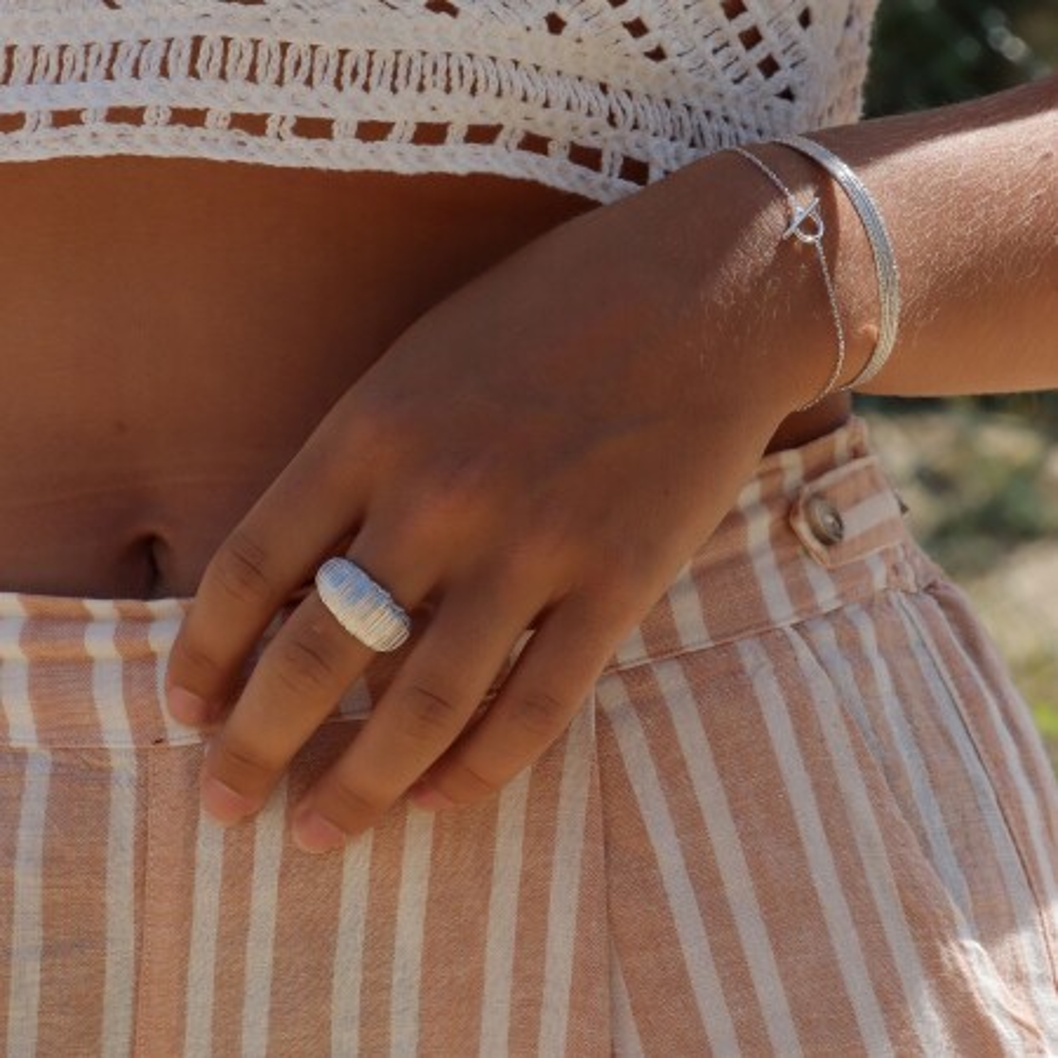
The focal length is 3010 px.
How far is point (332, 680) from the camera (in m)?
0.61
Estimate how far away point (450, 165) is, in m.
0.67
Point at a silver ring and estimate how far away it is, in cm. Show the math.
Pixel: (363, 605)
Endpoints: (323, 565), (400, 643)
Apparent size = sqrt((400 - 323)^2 + (643 - 565)^2) = 110 px
Physical size: about 2.2 cm
Distance from the camera = focal length * physical size / apparent size = 3010 * 2.2 / 110 = 60.2 cm
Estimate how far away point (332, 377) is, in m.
0.68
